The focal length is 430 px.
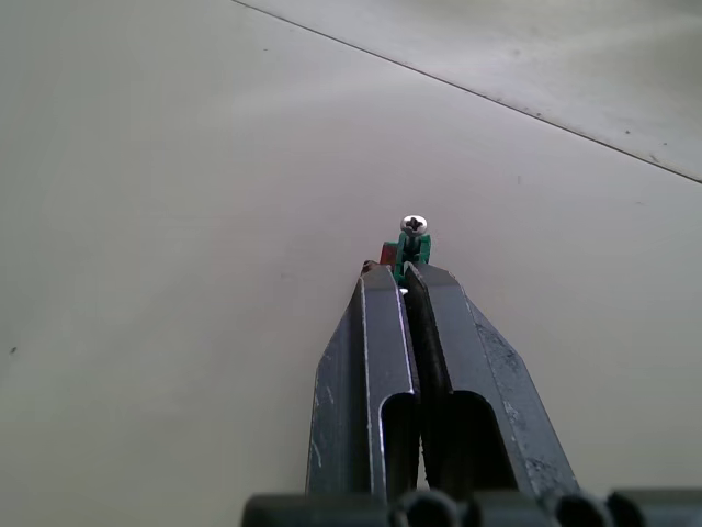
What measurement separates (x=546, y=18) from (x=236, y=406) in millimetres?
220

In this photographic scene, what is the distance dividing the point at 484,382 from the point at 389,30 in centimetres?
18.7

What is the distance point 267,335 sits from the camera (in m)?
0.112

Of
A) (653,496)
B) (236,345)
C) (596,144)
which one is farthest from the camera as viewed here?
(596,144)

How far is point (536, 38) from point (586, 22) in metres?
0.030

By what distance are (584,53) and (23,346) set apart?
237mm

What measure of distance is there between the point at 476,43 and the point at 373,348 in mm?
179

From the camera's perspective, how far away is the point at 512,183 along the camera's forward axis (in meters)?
0.143

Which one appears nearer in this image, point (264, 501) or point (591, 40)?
point (264, 501)

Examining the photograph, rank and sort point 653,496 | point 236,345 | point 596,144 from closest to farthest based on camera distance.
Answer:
point 653,496 → point 236,345 → point 596,144

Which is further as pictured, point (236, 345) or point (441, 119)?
point (441, 119)

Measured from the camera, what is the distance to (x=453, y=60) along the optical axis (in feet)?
0.611

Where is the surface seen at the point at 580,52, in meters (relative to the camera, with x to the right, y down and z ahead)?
(0.104, -0.095, 0.190)

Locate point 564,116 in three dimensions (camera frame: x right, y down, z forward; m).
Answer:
(0.083, -0.056, 0.164)

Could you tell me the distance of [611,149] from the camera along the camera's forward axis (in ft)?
0.498

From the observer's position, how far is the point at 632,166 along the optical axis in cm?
14.8

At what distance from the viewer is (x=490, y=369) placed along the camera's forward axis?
0.209ft

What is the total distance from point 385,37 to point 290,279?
13.6 centimetres

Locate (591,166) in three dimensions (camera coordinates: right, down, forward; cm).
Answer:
(8.4, -3.4, 14.8)

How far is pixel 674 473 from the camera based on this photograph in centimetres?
9.5

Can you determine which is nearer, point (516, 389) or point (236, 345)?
point (516, 389)

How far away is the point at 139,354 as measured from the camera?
0.365 ft

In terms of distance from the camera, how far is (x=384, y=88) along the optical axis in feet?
0.568
